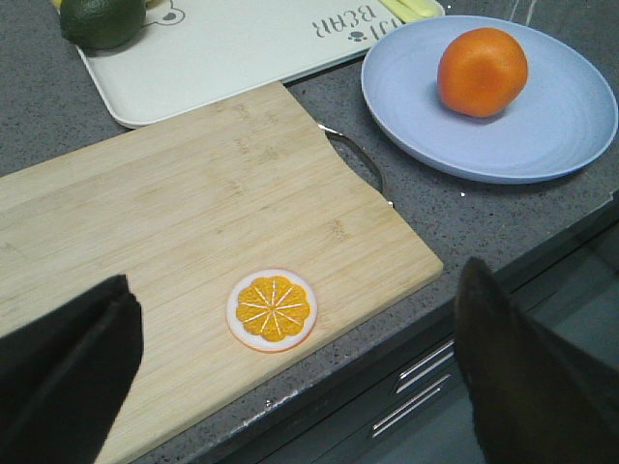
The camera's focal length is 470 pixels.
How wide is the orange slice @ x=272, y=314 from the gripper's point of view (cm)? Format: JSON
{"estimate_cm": 5.7}
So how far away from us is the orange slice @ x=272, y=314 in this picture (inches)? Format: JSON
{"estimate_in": 12.0}
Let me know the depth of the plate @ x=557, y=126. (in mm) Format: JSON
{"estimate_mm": 437}
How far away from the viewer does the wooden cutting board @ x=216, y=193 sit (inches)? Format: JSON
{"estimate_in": 14.4}
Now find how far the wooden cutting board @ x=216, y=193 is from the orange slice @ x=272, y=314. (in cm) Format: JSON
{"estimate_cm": 11.2}
